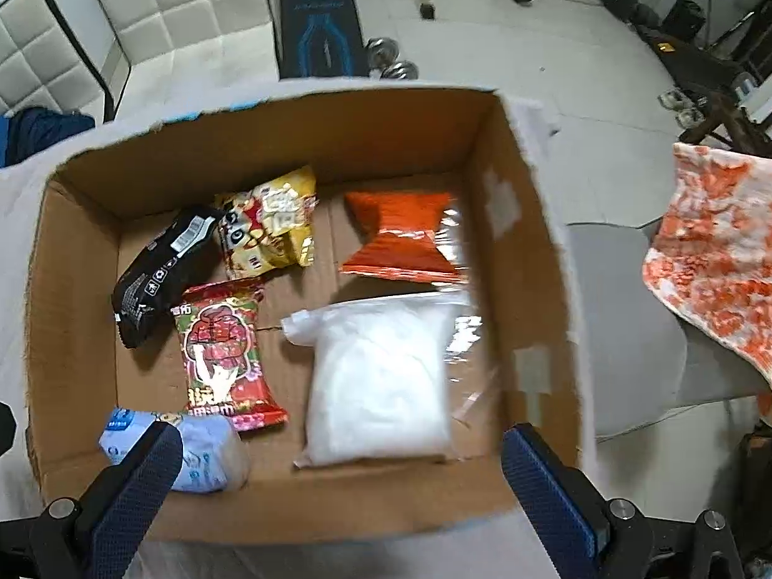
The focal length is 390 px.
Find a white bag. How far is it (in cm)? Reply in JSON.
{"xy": [380, 379], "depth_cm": 23.2}
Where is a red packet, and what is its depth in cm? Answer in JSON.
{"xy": [224, 353], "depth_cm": 26.7}
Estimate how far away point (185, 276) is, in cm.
27.3
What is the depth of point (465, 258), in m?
0.302
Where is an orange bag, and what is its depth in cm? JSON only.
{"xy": [398, 240], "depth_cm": 25.4}
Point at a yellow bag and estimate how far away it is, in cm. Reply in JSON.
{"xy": [275, 228], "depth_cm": 27.8}
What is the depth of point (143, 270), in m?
0.272
